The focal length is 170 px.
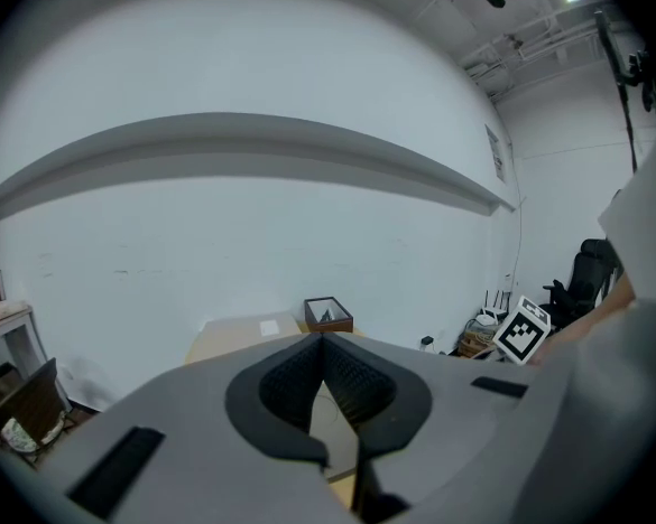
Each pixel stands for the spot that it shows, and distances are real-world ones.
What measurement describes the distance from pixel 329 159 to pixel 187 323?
859mm

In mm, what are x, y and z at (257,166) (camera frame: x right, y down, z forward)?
(-255, -349, 531)

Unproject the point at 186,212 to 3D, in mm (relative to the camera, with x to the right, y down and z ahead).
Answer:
(-492, -170, 467)

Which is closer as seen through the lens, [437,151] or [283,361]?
[283,361]

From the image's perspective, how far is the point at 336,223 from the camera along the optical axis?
26.78 inches

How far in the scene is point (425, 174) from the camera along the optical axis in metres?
0.831

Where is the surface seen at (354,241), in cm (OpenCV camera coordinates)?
(11.7, -8.9, 72.3)

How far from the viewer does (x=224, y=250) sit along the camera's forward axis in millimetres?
539

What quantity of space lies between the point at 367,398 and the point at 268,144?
0.724 m

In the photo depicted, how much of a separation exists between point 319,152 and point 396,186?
0.418 meters

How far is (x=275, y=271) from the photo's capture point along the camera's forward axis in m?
0.618

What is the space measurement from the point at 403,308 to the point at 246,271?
0.819 meters

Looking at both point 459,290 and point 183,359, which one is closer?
point 183,359

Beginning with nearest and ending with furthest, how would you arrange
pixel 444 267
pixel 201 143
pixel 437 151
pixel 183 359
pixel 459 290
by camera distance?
pixel 201 143, pixel 183 359, pixel 437 151, pixel 444 267, pixel 459 290

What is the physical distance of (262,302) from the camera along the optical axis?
61.5cm

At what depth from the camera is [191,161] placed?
0.439 metres

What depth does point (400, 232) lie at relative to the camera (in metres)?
0.816

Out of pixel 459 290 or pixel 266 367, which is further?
pixel 459 290

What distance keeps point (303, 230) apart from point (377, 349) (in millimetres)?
586

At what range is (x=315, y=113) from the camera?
432mm

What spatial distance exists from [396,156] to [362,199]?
10.29 inches

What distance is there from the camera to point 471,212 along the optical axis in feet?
3.584

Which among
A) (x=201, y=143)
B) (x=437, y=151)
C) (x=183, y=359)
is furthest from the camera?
(x=437, y=151)
